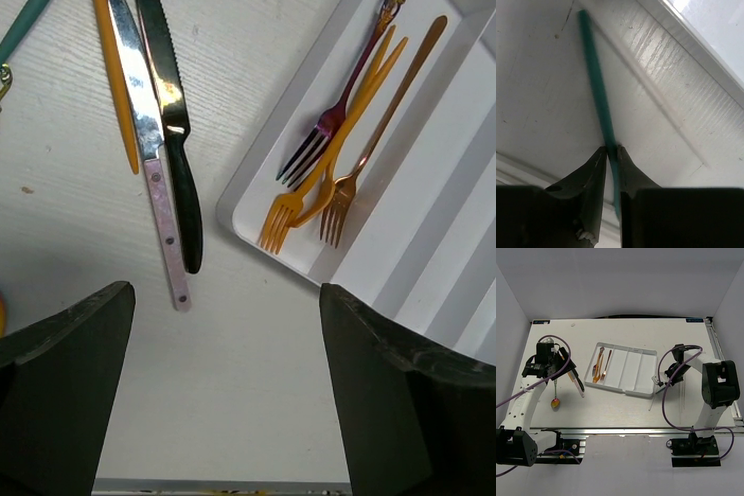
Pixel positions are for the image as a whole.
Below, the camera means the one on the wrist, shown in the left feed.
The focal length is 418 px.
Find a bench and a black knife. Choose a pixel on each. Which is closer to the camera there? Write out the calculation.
Bench: pixel (226, 432), depth ≈ 36.4 cm
Black knife: pixel (179, 147), depth ≈ 28.7 cm
Depths: 28.7 < 36.4
Closer: black knife
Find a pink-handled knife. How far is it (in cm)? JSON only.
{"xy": [158, 189], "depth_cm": 28.7}
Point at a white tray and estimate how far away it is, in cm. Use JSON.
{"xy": [258, 167], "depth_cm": 28.3}
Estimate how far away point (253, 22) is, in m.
0.29
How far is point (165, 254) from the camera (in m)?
0.30
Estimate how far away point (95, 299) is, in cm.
12.4
